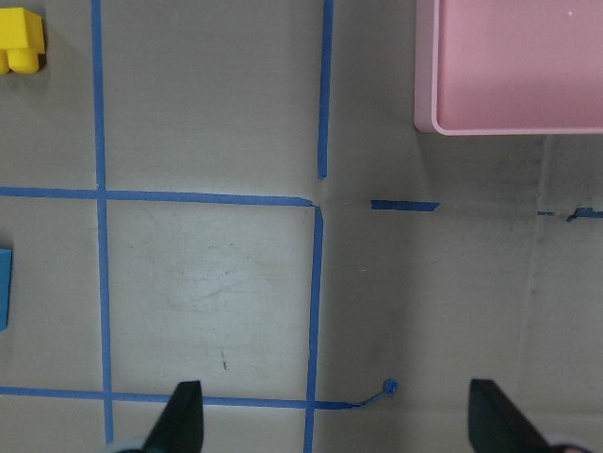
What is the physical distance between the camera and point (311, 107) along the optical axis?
18.18 inches

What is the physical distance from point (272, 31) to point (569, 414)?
1.808 feet

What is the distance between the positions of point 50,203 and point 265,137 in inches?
9.80

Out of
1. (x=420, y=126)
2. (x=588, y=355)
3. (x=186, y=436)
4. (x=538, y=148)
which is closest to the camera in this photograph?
(x=186, y=436)

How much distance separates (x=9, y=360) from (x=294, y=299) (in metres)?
0.345

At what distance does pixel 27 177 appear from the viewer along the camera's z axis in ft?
1.567

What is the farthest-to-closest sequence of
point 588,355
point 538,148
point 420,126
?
point 588,355, point 538,148, point 420,126

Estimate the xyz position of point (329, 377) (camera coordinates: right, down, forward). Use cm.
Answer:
(3.0, 17.4, 51.1)

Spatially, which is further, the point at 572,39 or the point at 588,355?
the point at 588,355

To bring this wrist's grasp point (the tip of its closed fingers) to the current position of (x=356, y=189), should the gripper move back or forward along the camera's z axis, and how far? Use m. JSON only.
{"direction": "forward", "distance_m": 0.315}

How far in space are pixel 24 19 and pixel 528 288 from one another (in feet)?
1.951

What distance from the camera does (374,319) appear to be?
0.499 metres

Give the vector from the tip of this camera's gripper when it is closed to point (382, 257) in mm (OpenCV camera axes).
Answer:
(76, -25, 327)

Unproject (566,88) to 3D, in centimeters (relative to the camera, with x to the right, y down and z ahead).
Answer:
(27.2, -14.5, 45.1)

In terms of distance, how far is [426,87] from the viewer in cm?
39.4

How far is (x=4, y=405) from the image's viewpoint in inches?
20.54

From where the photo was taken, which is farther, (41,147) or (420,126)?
(41,147)

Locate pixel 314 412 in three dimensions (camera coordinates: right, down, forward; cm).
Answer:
(1.2, 21.9, 51.8)

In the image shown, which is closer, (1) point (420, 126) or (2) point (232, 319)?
(1) point (420, 126)

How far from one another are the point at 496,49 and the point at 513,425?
1.408ft

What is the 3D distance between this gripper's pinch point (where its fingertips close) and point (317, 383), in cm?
37.3

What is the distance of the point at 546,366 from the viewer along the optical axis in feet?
1.660

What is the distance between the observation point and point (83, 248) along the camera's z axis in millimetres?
490

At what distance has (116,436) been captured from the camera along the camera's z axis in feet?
1.727

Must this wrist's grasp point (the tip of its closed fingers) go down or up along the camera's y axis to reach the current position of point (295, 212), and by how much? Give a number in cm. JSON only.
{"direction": "up", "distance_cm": 7.4}

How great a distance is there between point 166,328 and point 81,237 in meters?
0.140

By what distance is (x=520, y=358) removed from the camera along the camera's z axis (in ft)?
1.656
